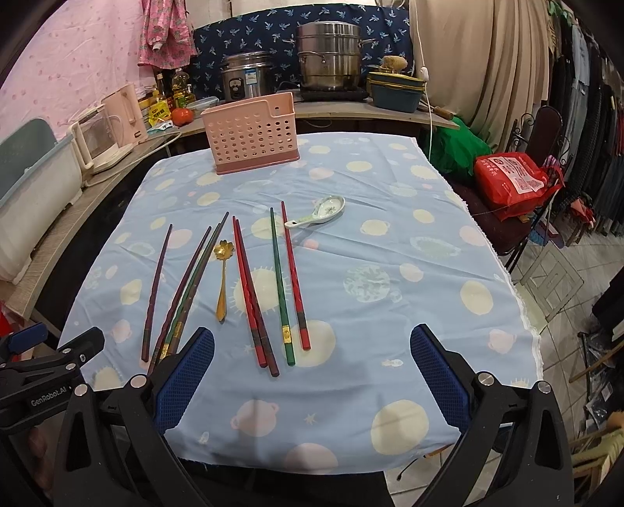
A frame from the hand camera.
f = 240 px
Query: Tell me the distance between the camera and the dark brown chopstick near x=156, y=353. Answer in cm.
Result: 20.9
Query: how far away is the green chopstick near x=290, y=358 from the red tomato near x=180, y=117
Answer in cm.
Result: 101.3
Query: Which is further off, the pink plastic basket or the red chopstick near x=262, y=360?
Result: pink plastic basket
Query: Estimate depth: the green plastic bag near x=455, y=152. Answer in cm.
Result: 81.4
